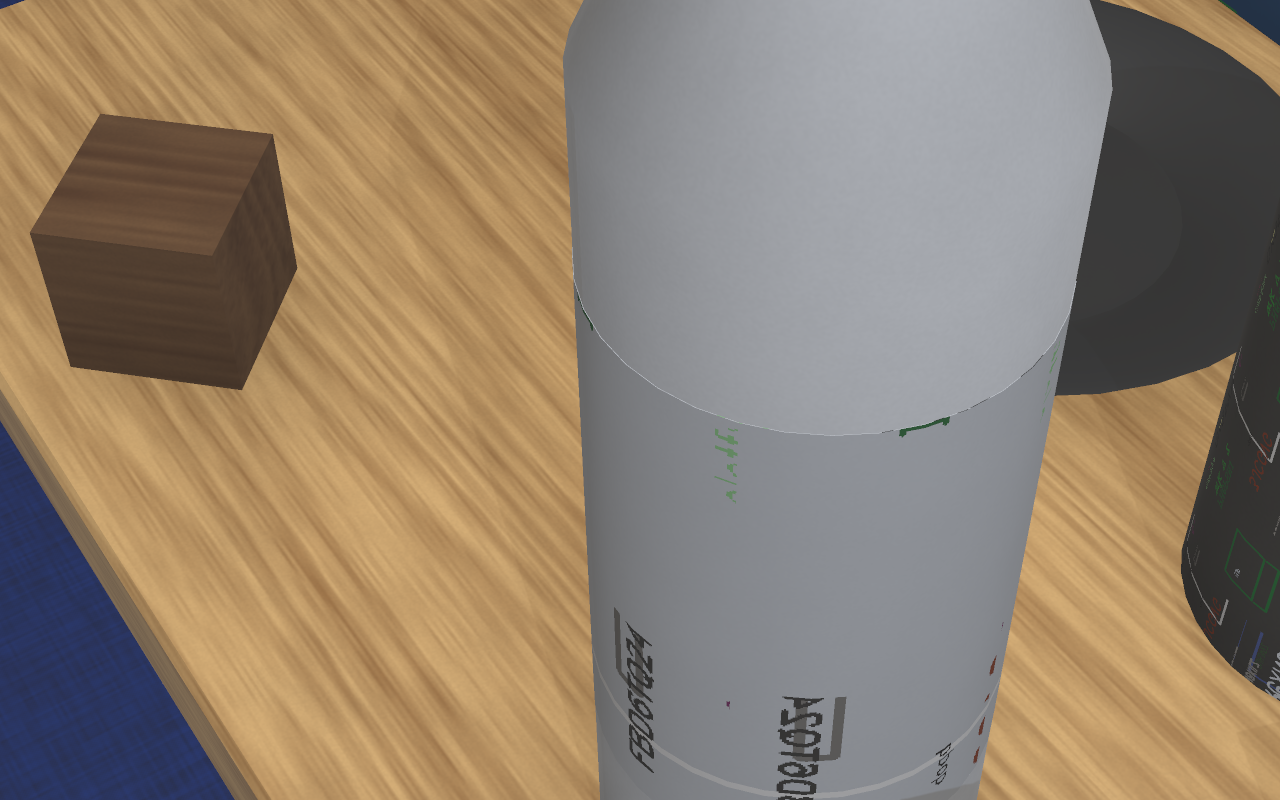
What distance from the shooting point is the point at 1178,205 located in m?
0.54

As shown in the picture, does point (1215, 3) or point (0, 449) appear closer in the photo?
point (1215, 3)

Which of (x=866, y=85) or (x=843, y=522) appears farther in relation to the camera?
(x=843, y=522)

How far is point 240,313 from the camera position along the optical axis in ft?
1.62

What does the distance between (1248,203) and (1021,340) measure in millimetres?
265

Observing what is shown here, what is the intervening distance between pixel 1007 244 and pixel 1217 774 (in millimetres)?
196

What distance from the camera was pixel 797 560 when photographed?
12.11 inches

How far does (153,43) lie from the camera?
0.60 m

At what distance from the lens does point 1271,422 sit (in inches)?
15.43

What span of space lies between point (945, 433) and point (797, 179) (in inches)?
2.04

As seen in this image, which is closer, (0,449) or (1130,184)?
(1130,184)

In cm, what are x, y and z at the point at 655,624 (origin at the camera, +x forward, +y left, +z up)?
(33.5, -0.3, -3.6)

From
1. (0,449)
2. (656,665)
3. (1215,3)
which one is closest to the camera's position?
(656,665)

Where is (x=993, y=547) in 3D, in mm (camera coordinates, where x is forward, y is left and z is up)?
(323, -55, -23)

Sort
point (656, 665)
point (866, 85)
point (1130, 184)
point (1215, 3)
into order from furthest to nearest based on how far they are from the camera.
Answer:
point (1215, 3) > point (1130, 184) > point (656, 665) > point (866, 85)

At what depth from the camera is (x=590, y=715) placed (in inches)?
17.17

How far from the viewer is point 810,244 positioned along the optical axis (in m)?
0.26

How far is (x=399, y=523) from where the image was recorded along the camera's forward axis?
0.47 meters

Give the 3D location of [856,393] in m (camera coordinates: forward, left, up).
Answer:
(0.281, -0.030, 0.001)

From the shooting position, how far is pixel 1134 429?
1.608 feet

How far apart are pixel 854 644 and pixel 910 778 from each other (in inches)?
1.82

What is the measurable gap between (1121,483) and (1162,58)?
0.483ft

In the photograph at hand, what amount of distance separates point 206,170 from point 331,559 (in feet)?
0.33
